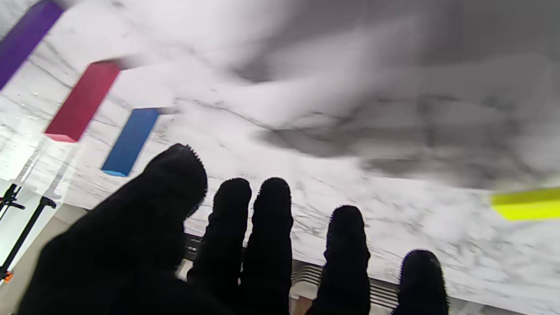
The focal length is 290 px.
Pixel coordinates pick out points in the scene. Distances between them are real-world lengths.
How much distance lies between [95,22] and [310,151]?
0.12 m

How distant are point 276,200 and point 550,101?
0.10 metres

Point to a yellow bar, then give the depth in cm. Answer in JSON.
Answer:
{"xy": [546, 201], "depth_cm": 13.9}

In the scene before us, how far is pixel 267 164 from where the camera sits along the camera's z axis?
0.20m

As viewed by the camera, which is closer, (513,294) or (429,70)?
(429,70)

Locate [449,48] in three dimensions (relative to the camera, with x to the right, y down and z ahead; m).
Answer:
(0.049, -0.032, 0.090)

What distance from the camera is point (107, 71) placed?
13.3cm

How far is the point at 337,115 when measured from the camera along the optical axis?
0.428ft

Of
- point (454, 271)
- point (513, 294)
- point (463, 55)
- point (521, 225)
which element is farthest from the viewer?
point (513, 294)

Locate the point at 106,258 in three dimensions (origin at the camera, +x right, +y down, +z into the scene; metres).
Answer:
(-0.033, 0.019, 0.052)

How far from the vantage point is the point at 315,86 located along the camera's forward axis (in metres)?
0.12

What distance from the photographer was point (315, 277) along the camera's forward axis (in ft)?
1.80

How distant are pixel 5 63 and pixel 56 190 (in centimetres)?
66.4

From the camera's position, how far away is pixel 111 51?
0.422 feet

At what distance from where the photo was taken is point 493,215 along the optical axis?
17.8cm

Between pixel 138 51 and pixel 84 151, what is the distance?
21.9 cm

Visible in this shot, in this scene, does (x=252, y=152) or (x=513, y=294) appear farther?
(x=513, y=294)

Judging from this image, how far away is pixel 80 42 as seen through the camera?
0.419ft
